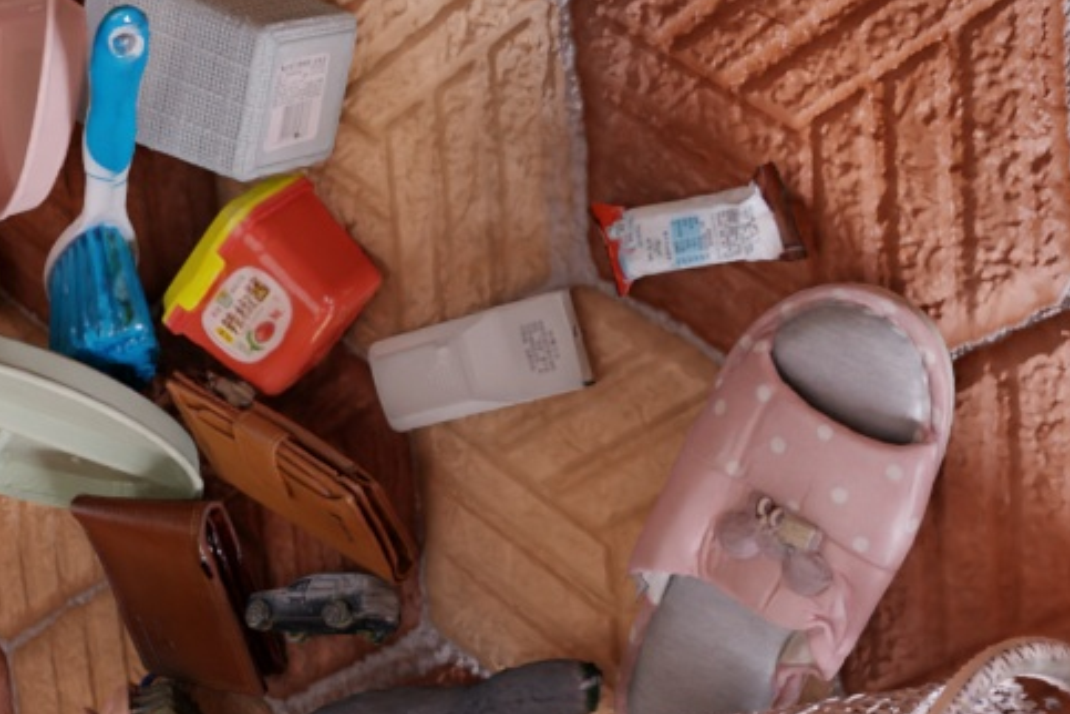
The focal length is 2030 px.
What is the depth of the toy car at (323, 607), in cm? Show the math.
Opposite edges: (246, 601), (401, 609)
Physical size parallel to the image plane ~ 8.4 cm
Apparent size = sqrt((401 - 246)**2 + (609 - 601)**2) = 155 px
Distance from the camera = focal length * physical size / apparent size = 2030 * 8.4 / 155 = 110.0 cm
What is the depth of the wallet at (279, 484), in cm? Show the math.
Opposite edges: (165, 393), (416, 550)
Physical size parallel to the image plane ~ 15.3 cm
Apparent size = sqrt((416 - 165)**2 + (550 - 393)**2) = 296 px
Distance from the camera = focal length * physical size / apparent size = 2030 * 15.3 / 296 = 104.9 cm
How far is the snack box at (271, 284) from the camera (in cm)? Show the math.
Opposite edges: (307, 178), (183, 338)
Physical size parallel to the image plane ~ 10.3 cm
Apparent size = sqrt((307 - 183)**2 + (338 - 178)**2) = 202 px
Distance from the camera = focal length * physical size / apparent size = 2030 * 10.3 / 202 = 103.5 cm
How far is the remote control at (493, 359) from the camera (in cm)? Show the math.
Opposite edges: (377, 395), (582, 337)
Physical size parallel to the image plane ~ 10.4 cm
Apparent size = sqrt((582 - 377)**2 + (395 - 337)**2) = 213 px
Distance from the camera = focal length * physical size / apparent size = 2030 * 10.4 / 213 = 99.1 cm
